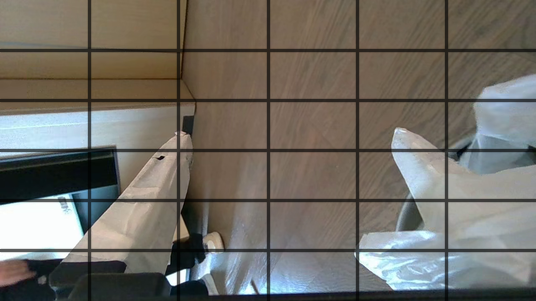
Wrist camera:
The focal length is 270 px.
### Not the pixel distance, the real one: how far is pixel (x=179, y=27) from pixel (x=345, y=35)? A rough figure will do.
Roughly 1.06 m.

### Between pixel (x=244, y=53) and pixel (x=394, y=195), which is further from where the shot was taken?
That would be pixel (x=244, y=53).

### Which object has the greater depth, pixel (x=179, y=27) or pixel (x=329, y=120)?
Pixel (x=179, y=27).

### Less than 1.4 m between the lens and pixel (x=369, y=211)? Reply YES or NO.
YES.

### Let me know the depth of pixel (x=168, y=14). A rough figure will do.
1.29 m from the camera.

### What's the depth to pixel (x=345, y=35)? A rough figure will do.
Around 0.57 m.

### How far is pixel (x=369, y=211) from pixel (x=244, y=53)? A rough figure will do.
Somewhere around 0.66 m.

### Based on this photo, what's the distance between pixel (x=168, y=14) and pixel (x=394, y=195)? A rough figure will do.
1.29 m

